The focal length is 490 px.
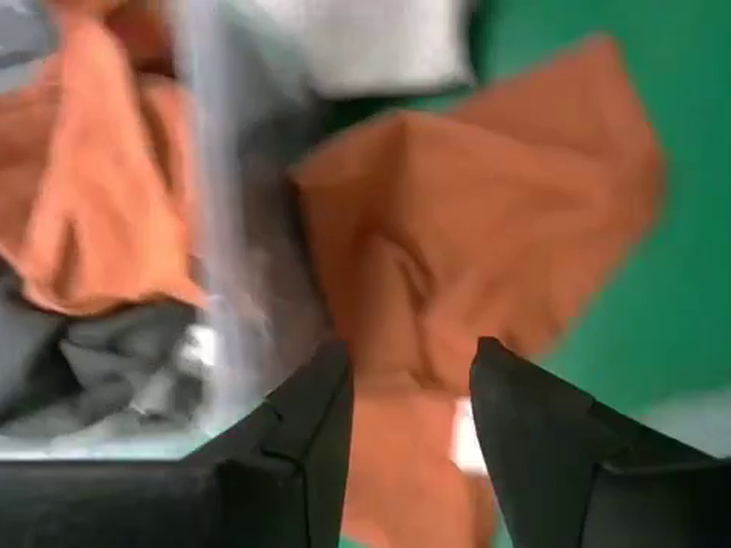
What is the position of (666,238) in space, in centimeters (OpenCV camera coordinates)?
(15.8, -1.9, 25.8)

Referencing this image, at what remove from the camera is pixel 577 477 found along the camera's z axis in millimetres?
62

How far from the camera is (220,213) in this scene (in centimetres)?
20.0

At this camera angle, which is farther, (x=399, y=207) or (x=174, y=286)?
(x=399, y=207)

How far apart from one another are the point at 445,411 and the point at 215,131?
19.4 centimetres

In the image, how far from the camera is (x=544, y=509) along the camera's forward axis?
0.233 ft

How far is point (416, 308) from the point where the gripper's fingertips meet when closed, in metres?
0.189

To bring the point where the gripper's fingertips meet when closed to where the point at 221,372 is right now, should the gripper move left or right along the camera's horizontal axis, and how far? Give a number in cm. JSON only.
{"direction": "left", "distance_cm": 6.5}

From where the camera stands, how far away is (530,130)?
0.950ft

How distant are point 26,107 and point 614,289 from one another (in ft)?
1.090

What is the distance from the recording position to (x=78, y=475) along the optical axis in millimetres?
35

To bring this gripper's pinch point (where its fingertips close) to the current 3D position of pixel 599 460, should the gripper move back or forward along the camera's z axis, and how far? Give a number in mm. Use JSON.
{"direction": "back", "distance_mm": 51}

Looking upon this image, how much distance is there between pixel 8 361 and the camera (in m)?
0.248

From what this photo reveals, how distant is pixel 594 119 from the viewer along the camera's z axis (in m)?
0.277

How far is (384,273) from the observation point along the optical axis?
304 millimetres

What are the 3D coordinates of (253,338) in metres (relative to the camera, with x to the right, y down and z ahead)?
(-0.047, 0.027, 0.207)

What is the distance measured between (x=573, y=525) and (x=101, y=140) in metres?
0.230

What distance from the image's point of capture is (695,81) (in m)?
0.259

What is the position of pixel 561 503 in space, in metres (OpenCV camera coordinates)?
(0.026, 0.031, 0.066)

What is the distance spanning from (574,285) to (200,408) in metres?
0.204

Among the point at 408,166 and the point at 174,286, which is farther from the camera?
the point at 408,166

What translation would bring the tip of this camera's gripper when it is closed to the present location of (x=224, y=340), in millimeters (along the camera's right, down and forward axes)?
(-65, 6, 82)

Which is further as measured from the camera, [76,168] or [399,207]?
[399,207]

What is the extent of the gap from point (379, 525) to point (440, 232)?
0.605 feet

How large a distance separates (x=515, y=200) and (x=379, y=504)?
0.658ft
